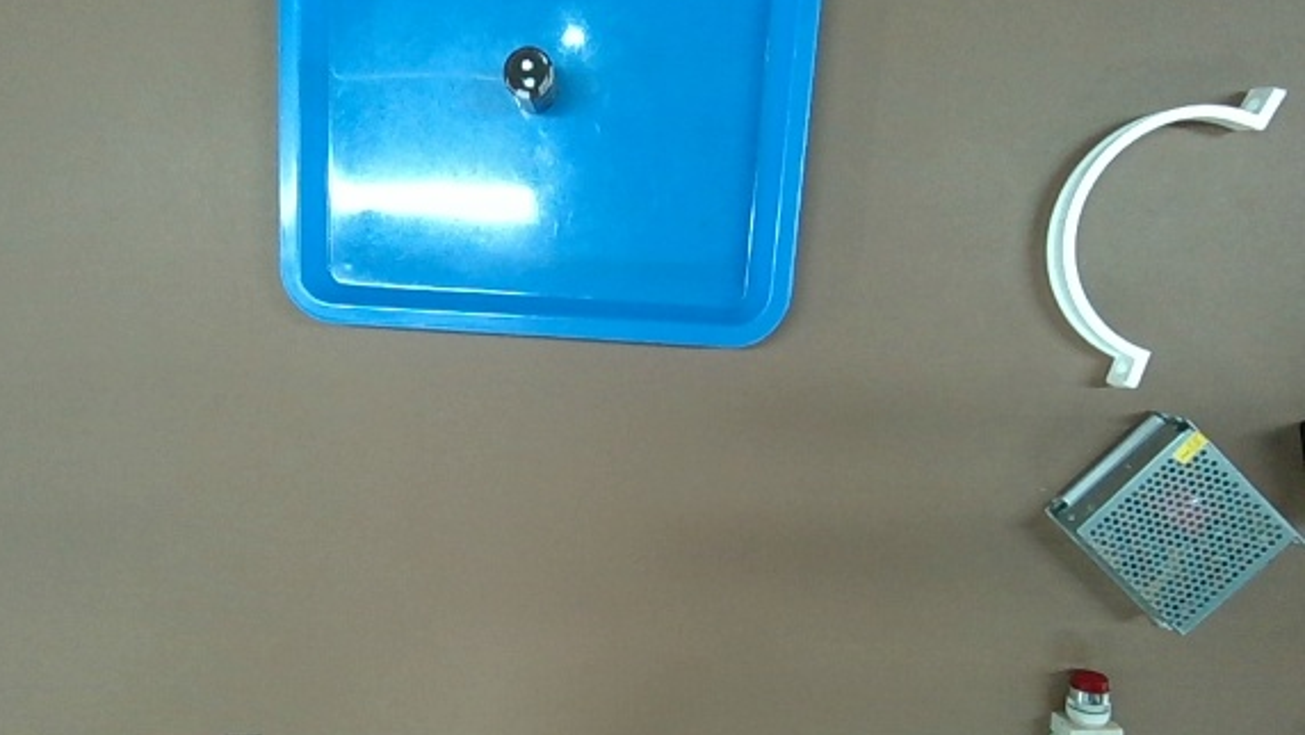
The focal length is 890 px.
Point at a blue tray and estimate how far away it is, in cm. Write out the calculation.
Pixel: (628, 215)
Edge pixels: (281, 98), (805, 129)
Span in the image = √((805 - 281)² + (129 - 98)²) = 525 px
Real span ≈ 33.0 cm
Distance = focal length × real span / span in the image = 890 × 33.0 / 525 = 55.9 cm
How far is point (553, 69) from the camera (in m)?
0.572
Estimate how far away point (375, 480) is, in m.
0.628
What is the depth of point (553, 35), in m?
0.568
